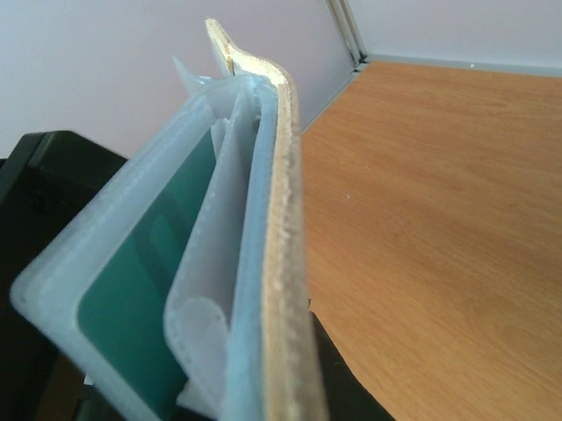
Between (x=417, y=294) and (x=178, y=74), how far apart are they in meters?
0.509

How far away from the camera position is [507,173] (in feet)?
1.445

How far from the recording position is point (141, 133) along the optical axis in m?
0.595

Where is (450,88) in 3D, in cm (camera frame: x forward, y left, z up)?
(57.8, -29.0, 20.3)

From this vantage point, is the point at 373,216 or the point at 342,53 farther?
the point at 342,53

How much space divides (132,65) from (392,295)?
516mm

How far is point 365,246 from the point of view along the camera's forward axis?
47.9 cm

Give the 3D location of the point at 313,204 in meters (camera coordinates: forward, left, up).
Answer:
(0.576, -0.059, 0.005)

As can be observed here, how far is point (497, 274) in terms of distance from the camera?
378 millimetres

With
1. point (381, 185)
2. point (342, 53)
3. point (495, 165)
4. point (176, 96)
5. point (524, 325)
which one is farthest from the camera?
point (342, 53)

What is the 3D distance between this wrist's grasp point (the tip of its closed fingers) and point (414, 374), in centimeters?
33.3

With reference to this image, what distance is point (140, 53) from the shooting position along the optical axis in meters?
0.547

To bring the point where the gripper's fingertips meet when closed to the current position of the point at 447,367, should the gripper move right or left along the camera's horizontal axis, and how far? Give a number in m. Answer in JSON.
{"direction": "right", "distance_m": 0.172}

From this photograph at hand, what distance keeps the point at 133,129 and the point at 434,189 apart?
0.488 m

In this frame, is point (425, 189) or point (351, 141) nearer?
point (425, 189)

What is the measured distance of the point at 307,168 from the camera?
0.636m

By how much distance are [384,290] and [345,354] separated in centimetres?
9.1

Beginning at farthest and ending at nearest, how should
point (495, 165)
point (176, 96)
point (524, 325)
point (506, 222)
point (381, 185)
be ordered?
point (176, 96) > point (381, 185) > point (495, 165) > point (506, 222) > point (524, 325)

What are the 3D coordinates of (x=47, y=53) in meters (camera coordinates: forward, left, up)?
(0.478, 0.323, 0.217)

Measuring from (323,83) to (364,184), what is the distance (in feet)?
1.125

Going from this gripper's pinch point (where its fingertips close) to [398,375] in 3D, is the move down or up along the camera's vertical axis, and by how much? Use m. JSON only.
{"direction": "down", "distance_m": 0.146}

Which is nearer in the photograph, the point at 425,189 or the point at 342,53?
the point at 425,189

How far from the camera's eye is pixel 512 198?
418mm

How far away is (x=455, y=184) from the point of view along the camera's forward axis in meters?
0.469

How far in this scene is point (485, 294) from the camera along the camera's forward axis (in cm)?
37.2

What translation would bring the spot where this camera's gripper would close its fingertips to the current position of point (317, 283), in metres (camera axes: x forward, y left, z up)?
(0.387, -0.054, -0.072)

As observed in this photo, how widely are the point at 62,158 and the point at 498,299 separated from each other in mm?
410
